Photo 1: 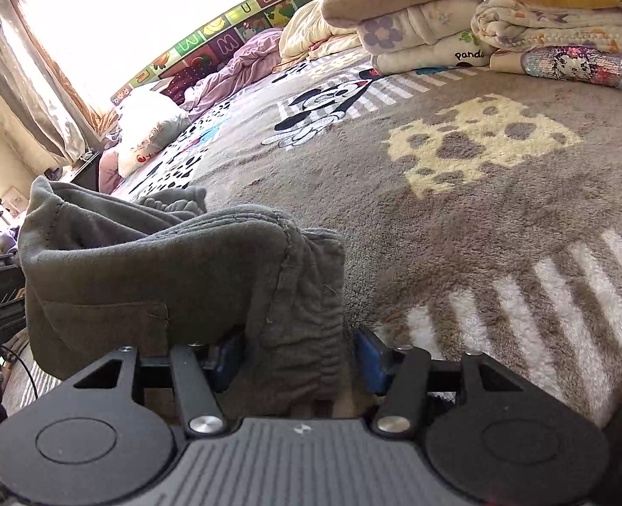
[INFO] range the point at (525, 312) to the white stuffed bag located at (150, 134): 126.9 cm
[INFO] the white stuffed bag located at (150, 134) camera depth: 105.4 cm
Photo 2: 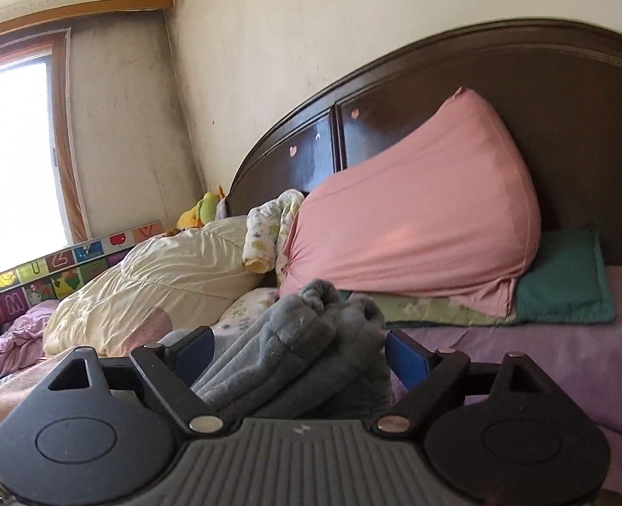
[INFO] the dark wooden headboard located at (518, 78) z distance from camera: 36.8 cm
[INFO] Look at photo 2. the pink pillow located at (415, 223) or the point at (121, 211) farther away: the point at (121, 211)
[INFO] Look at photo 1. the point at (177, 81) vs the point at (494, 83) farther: the point at (177, 81)
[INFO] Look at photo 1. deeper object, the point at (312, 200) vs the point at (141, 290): the point at (312, 200)
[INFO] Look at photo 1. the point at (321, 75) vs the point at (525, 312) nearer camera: the point at (525, 312)
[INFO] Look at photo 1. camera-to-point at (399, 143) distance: 27.1 cm
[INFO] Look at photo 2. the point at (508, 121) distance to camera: 39.2 cm
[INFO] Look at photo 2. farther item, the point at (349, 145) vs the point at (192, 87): the point at (192, 87)
